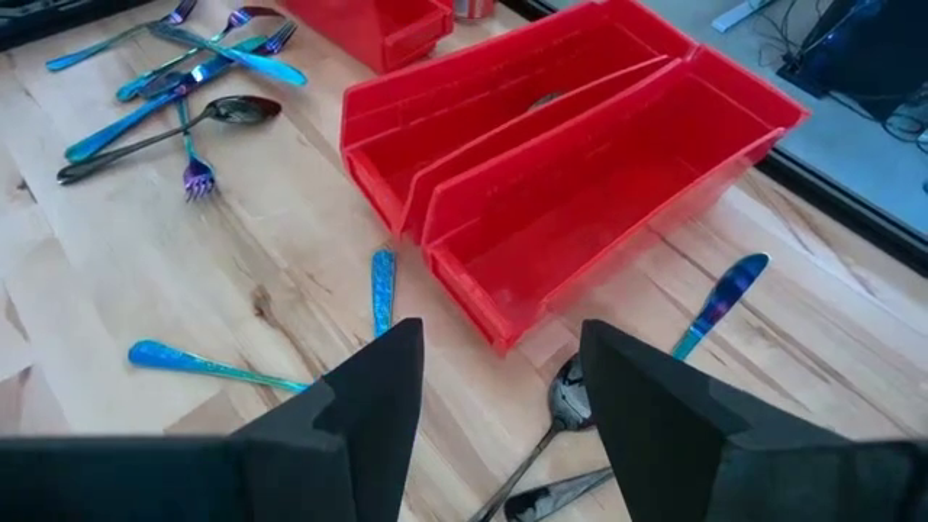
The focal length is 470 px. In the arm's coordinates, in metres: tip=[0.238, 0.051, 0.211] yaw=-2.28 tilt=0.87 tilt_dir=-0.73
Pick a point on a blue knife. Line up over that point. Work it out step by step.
Blue knife: pixel (721, 303)
Spot straight below the gripper: (473, 459)
Error right in the image ≈ 0.206 m
Error up in the image ≈ 0.120 m
Image right, in the arm's axes = (cos(yaw), sin(yaw)) = (cos(-2.28), sin(-2.28)) = (-0.651, -0.759)
Image up, in the arm's axes = (-sin(yaw), cos(yaw)) = (0.759, -0.651)
Move = error right × image right + error up × image up = 0.206 × (-0.651, -0.759) + 0.120 × (0.759, -0.651) = (-0.043, -0.234) m
New position = tip + move = (0.238, 0.051) + (-0.043, -0.234) = (0.195, -0.183) m
Length of the move = √((-0.043)² + (-0.234)²) = 0.238 m
Lined up before the move (within 0.02 m)? 0.238 ≥ 0.02, so no
